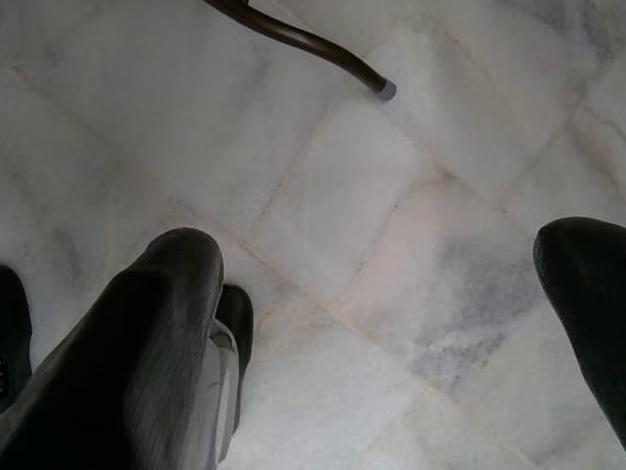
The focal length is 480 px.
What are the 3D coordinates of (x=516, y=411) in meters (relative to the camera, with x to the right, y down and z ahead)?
(0.279, 0.242, 0.665)

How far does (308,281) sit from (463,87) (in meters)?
0.347

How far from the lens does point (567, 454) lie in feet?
2.203

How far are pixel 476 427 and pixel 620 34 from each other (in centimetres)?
60.4

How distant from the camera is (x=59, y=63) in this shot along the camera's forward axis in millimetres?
613

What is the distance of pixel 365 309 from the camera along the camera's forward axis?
64.7cm

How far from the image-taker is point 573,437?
672 mm

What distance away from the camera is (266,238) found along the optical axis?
0.636 m

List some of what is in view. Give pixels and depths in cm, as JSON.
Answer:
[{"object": "white marble floor", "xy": [382, 174], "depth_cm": 65.1}]

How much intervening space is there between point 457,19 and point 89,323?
0.720 meters

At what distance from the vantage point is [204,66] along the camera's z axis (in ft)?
2.065

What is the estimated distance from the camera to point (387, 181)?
0.652 metres

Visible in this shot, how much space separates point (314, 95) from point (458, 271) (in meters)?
0.311

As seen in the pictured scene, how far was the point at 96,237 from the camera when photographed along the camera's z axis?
24.25 inches

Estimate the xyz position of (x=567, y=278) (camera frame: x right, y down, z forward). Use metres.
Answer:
(0.047, 0.008, 0.088)
